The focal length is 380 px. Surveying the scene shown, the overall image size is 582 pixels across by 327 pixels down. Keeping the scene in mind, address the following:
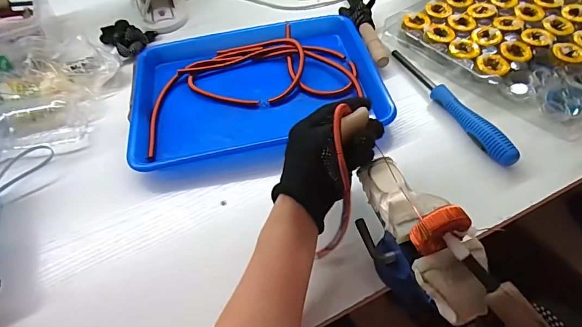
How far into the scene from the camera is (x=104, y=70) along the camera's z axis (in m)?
0.580

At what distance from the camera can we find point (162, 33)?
26.38 inches

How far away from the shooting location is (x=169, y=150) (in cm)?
49.7

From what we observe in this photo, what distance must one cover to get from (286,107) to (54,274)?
33.9 centimetres

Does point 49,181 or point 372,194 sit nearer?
point 372,194

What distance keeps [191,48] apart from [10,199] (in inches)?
13.09

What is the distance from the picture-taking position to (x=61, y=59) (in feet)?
1.911

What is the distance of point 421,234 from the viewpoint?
0.280 metres

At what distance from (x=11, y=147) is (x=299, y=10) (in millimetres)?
498

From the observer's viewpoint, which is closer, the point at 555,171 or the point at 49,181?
the point at 555,171

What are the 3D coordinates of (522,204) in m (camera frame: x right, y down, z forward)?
(0.256, 0.046, 0.420)

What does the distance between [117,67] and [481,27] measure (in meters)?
0.540

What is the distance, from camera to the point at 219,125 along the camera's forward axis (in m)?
0.519

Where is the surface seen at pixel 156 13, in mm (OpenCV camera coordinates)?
(-240, -268, 687)

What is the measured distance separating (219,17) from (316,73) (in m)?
0.265

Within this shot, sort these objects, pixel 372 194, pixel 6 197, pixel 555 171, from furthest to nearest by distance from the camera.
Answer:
pixel 6 197, pixel 555 171, pixel 372 194

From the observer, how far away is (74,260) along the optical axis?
1.367ft

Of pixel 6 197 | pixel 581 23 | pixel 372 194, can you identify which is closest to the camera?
pixel 372 194

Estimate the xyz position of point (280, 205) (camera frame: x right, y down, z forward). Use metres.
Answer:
(-0.010, 0.037, 0.338)

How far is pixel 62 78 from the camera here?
0.540 metres

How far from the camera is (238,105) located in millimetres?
532

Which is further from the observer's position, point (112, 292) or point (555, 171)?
point (112, 292)

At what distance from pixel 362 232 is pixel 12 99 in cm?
50.4
